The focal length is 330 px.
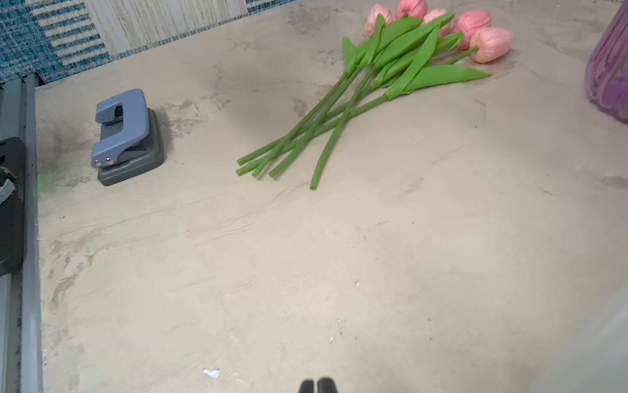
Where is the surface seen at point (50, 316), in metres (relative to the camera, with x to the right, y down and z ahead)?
(-0.174, 0.075, 0.215)

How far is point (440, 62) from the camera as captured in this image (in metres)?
0.390

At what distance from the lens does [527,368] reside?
6.36 inches

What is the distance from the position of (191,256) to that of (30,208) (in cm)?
17.8

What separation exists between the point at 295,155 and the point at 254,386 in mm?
185

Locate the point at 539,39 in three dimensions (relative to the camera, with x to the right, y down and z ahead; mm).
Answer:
(277, -177, 413)

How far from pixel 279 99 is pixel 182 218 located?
0.178 metres

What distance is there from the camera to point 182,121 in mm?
372

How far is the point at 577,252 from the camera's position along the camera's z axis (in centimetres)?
20.4

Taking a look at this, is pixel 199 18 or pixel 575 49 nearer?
pixel 575 49

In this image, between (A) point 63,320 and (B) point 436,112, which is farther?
(B) point 436,112

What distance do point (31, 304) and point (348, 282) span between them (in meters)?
0.219

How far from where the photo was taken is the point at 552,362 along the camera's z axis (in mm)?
162

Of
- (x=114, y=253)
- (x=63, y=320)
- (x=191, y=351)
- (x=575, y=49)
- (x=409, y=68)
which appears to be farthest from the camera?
(x=575, y=49)

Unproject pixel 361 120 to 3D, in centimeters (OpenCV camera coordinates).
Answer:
(4.8, -7.0, 33.6)

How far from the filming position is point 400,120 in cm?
32.8

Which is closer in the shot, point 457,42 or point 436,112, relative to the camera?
point 436,112

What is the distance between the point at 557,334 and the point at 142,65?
1.831 ft

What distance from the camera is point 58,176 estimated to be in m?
0.326

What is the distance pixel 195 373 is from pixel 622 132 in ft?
1.212

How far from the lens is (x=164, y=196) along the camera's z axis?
0.939 ft

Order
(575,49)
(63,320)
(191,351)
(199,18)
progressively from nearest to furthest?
(191,351), (63,320), (575,49), (199,18)

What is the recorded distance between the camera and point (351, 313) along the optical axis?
7.62 inches
